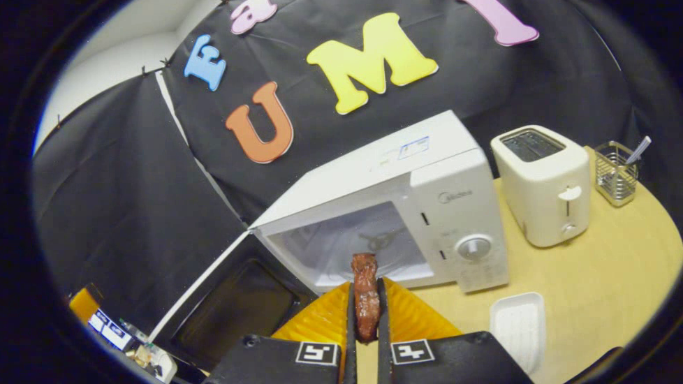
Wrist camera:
### What depth would a depth sensor at the camera report for the surface at <299, 212>?
Somewhere near 32.5 cm.

### distance from camera to the surface at <193, 148>?
About 96.6 cm from the camera.

### Distance from camera to the surface at <292, 107>: does it exceed 100 cm?
No

### Need to know the nearer one: the surface at <422, 228> or the surface at <283, 336>.
Pretty sure it's the surface at <283, 336>.

### Need the closer of the surface at <210, 260> and the surface at <485, 328> to the camera.
Looks like the surface at <485, 328>.

### What is the true 3D distance from the surface at <210, 260> to the surface at <299, 212>?
My estimate is 80.5 cm.

